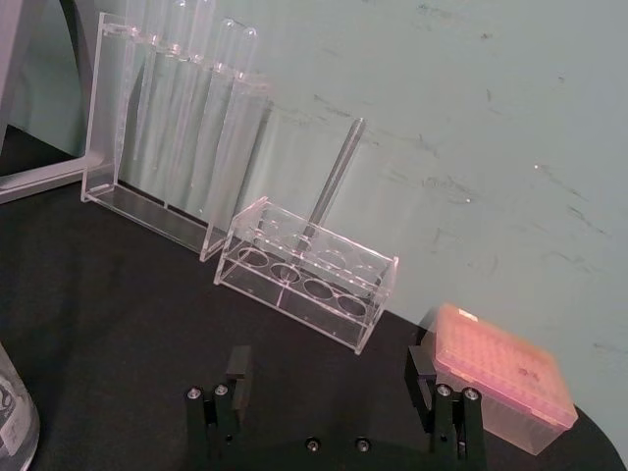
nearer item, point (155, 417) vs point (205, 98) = Point (155, 417).
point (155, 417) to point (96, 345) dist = 7 centimetres.
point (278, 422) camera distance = 27 centimetres.
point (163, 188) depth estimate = 47 centimetres.
